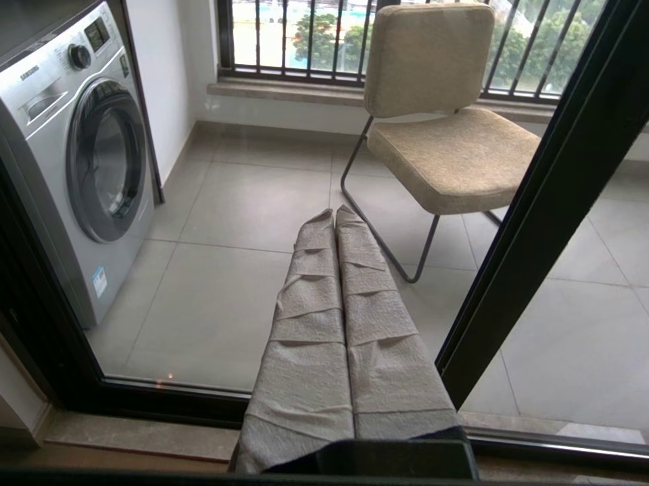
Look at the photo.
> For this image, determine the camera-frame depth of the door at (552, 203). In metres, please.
0.62
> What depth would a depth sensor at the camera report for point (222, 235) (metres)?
1.67
